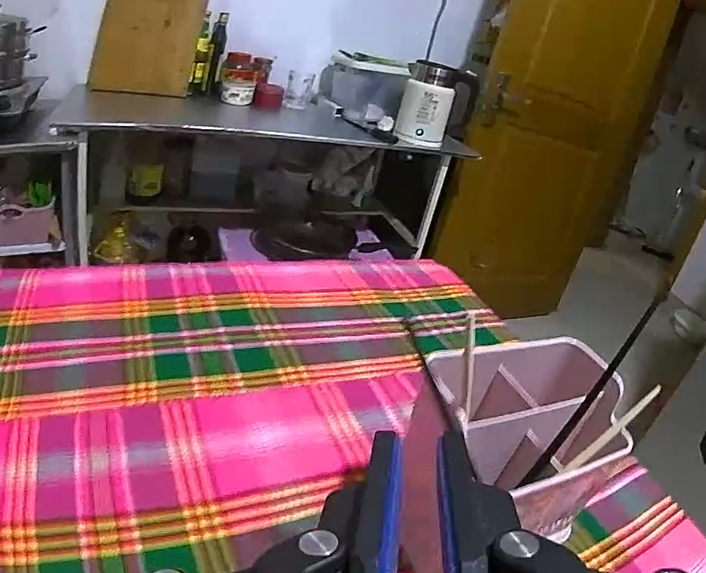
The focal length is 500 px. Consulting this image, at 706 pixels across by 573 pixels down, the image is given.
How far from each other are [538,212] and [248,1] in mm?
1308

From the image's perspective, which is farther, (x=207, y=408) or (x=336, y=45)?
(x=336, y=45)

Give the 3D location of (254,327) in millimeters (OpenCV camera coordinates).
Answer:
(-106, 43, 528)

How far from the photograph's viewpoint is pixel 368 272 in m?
0.699

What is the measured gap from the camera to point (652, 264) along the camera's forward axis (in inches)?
131.70

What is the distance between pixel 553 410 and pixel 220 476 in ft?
0.822

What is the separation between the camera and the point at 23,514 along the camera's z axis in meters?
0.275

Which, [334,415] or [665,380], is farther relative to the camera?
[665,380]

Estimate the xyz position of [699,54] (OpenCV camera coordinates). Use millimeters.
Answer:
(2357, -1720, 2630)

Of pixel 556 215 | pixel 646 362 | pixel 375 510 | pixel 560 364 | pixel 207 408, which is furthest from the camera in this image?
pixel 646 362

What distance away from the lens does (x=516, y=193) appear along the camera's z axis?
5.660ft

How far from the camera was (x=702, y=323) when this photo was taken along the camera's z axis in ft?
7.931

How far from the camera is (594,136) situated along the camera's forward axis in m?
1.726

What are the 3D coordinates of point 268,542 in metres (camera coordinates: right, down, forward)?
(-0.064, 0.176, 0.314)

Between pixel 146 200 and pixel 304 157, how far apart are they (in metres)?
0.543

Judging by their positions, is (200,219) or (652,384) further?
(652,384)

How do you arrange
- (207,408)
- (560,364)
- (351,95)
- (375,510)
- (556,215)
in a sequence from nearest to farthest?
(375,510), (560,364), (207,408), (351,95), (556,215)

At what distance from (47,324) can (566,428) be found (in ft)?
1.609

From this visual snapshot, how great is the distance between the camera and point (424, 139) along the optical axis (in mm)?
1362

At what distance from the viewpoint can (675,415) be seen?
1.091 metres

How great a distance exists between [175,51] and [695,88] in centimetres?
345.6

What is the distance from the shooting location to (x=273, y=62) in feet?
4.966

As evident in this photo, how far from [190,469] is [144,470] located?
3.7 cm
